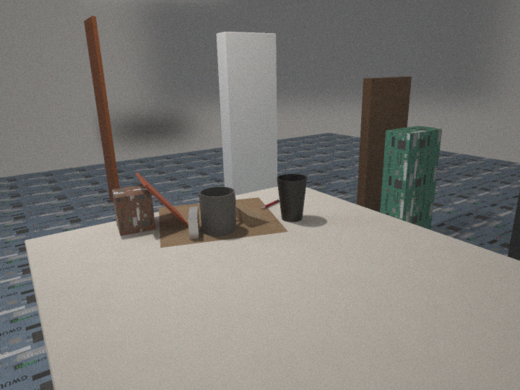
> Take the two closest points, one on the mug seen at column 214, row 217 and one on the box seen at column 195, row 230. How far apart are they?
6 mm
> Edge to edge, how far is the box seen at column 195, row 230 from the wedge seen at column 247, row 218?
104 mm
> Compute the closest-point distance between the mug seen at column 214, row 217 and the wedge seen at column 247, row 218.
9 mm
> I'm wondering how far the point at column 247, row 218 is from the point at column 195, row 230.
138 mm
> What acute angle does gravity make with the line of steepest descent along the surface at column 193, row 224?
0 degrees
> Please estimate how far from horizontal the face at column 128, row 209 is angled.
90 degrees
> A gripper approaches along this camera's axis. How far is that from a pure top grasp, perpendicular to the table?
73 degrees
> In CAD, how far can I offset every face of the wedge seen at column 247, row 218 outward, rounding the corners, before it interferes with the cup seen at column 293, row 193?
35 mm
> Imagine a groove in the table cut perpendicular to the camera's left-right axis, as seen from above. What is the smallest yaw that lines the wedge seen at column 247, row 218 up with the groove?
26 degrees
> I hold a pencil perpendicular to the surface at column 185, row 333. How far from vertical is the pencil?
0 degrees
